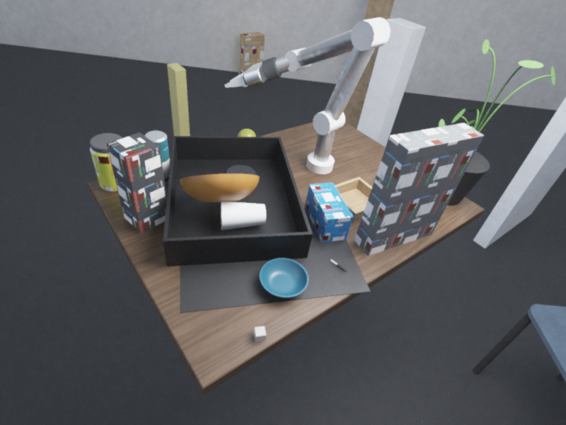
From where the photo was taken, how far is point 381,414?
4.514 feet

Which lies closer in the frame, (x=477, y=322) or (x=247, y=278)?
(x=247, y=278)

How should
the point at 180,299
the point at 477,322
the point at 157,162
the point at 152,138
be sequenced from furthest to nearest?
the point at 477,322
the point at 152,138
the point at 157,162
the point at 180,299

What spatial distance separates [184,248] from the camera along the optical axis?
0.721 m

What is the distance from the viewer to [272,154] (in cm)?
107.6

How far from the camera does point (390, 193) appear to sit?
2.360 feet

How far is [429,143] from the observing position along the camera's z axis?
26.73 inches

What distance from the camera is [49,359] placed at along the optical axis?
54.84 inches

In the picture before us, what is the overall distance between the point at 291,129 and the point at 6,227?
1621 mm

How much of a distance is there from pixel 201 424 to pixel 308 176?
37.70 inches

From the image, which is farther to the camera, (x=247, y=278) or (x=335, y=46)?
(x=335, y=46)

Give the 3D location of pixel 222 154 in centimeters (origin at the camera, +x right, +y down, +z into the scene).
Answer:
(-17.5, -16.7, 104.8)

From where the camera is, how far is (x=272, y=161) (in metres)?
1.082

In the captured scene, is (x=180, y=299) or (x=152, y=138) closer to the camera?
(x=180, y=299)

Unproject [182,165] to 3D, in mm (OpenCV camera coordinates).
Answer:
(-281, -132, 1015)

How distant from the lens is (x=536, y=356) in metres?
1.640

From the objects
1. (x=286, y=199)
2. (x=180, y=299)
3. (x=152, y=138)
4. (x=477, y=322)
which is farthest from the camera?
(x=477, y=322)

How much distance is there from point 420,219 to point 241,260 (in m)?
0.421

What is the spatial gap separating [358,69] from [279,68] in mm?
373

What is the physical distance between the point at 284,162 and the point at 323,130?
13.6 cm

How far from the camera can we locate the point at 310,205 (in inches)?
35.23

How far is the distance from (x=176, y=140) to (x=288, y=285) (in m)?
0.524

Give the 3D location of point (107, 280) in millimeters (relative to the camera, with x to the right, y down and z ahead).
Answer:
(-819, 316, 1693)
